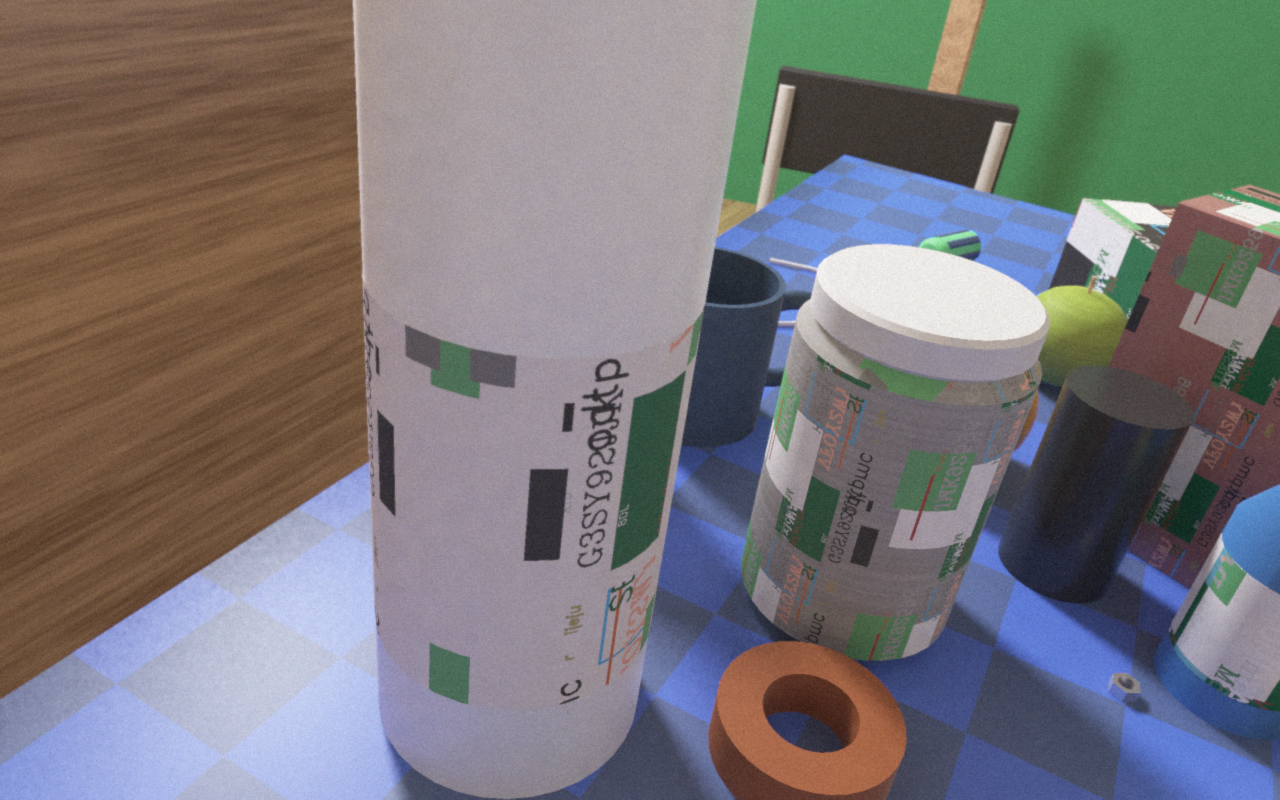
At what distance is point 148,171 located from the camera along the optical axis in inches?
23.28

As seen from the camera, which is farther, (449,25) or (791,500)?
(791,500)

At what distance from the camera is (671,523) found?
16.37 inches

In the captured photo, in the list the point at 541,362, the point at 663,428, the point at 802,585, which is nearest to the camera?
the point at 541,362

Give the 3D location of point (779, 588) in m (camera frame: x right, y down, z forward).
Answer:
(0.052, 0.070, 0.354)

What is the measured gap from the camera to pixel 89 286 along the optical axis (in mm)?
583

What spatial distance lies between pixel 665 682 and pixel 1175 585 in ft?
0.795

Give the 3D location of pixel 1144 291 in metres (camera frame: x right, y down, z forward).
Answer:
(0.214, -0.046, 0.404)

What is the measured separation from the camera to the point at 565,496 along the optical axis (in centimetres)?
23.4

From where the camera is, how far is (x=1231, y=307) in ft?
1.241

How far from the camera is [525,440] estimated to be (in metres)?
0.223

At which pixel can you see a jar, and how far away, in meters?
(889, 446), 0.304 meters

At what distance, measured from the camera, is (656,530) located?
26.7cm

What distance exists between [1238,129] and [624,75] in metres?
3.660

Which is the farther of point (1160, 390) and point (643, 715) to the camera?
point (1160, 390)

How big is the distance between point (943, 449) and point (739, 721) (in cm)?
10.8

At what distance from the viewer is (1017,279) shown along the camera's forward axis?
0.712 m

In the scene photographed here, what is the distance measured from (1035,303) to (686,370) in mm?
144
